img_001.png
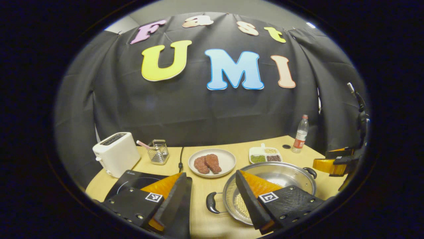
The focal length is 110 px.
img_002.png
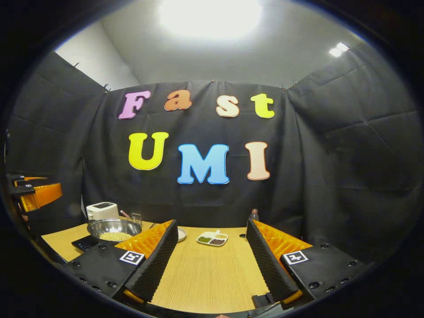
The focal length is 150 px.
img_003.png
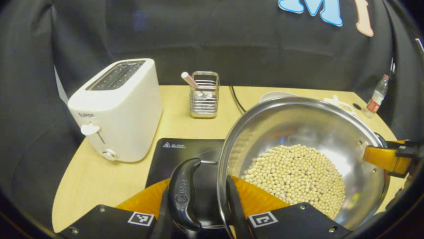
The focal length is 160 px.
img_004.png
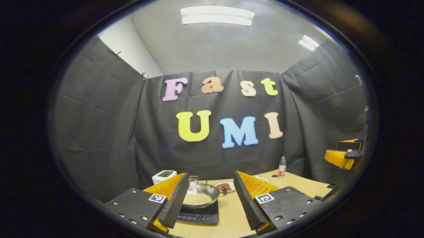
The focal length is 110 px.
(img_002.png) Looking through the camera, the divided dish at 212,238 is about 0.67 metres away.
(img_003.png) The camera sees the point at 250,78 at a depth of 0.62 metres.
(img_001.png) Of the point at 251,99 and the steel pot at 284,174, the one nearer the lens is the steel pot at 284,174.
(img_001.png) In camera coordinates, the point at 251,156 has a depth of 0.46 metres.
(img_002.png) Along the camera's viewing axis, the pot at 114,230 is 0.50 metres out.
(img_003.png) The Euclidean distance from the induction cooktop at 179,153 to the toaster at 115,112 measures 0.13 metres.
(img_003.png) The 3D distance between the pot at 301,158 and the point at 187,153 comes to 0.20 metres.
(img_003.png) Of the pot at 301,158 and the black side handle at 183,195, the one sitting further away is the pot.
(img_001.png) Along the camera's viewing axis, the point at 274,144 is 0.59 metres out.
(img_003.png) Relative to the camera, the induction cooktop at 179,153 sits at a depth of 0.27 metres.
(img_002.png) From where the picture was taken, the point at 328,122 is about 0.67 metres away.
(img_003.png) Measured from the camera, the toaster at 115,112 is 0.20 metres away.
